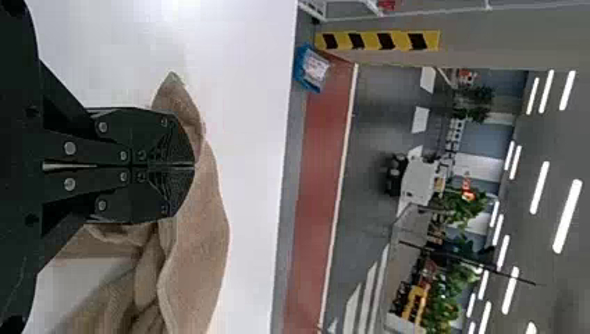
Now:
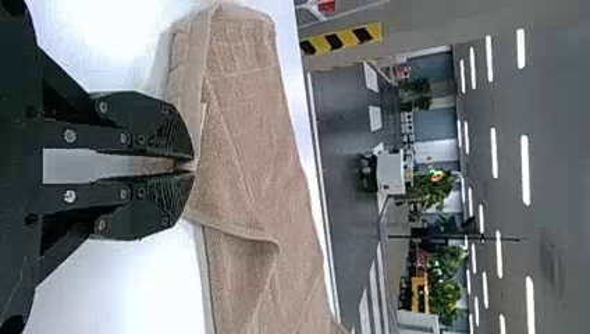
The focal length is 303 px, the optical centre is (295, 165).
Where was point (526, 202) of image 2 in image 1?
[556, 250]
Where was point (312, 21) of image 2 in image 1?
[366, 15]
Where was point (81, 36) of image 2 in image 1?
out of view
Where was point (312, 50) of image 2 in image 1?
[361, 46]
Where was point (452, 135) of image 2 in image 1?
[501, 156]
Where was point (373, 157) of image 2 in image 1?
[405, 161]
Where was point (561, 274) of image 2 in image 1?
out of view
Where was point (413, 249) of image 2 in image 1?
[423, 258]
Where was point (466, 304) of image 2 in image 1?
[462, 325]
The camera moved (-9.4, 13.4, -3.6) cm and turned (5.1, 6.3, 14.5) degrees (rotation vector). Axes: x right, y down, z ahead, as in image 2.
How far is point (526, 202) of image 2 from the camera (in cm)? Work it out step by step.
Same point in image 1: (556, 250)
Lens distortion: small
Corrected for the turn = (556, 250) rotated by (-5.1, -6.3, -14.5) degrees = (522, 211)
Parallax in y = 211 - 202 = 9 px, too small to triangulate
Depth by eye ≈ 529.7 cm
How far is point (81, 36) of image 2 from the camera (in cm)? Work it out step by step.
Same point in image 1: out of view, so can't triangulate
Depth by eye ≈ 19.7 cm
